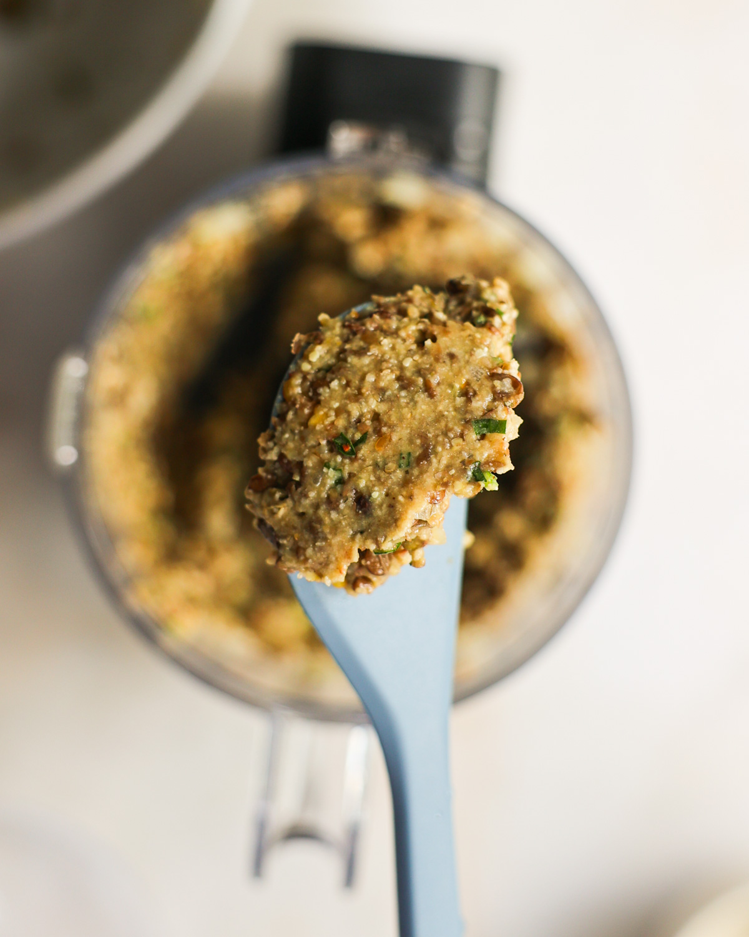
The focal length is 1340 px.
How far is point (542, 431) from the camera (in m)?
0.415
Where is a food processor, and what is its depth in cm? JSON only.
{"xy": [408, 167], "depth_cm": 38.5}
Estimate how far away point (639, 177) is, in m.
0.453
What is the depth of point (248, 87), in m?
0.440
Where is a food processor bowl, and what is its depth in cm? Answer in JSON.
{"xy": [528, 588], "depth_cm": 42.3}
